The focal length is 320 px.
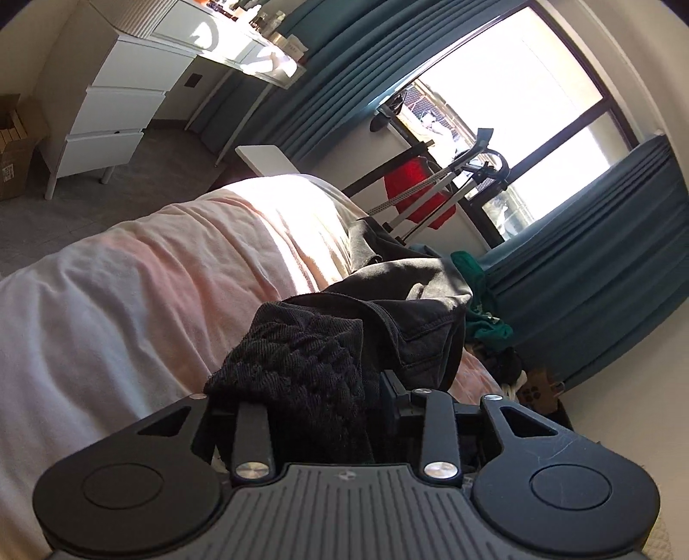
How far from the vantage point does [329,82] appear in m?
1.543

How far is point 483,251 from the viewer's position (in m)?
1.877

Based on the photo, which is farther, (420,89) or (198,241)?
(420,89)

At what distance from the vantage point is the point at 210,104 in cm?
158.8

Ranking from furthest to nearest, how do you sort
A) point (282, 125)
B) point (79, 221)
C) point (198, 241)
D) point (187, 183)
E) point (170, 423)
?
point (282, 125) → point (187, 183) → point (79, 221) → point (198, 241) → point (170, 423)

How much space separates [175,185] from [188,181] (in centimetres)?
11.2

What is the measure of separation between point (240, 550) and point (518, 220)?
218.6 cm

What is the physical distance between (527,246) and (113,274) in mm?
1949

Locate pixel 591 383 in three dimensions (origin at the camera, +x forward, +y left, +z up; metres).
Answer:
(1.898, -1.862, -0.622)

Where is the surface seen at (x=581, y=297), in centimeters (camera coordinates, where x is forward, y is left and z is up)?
(172.0, -153.7, 2.7)

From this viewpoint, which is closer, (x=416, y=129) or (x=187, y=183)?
(x=187, y=183)

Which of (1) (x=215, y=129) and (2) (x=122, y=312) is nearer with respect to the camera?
(2) (x=122, y=312)

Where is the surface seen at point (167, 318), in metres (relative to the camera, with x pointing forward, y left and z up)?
(0.226, 0.142, -0.013)

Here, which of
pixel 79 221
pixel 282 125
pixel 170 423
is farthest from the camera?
pixel 282 125

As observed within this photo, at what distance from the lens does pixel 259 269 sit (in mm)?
354

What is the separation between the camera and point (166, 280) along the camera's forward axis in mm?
247

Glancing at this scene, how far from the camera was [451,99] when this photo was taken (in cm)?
169.0

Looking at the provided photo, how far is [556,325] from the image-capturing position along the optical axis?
6.133 feet

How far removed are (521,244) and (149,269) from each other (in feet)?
6.234

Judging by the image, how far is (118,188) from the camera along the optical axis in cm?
101.9

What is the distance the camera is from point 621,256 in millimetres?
1572

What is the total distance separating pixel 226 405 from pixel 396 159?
1.083 m

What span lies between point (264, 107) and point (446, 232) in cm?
133.9
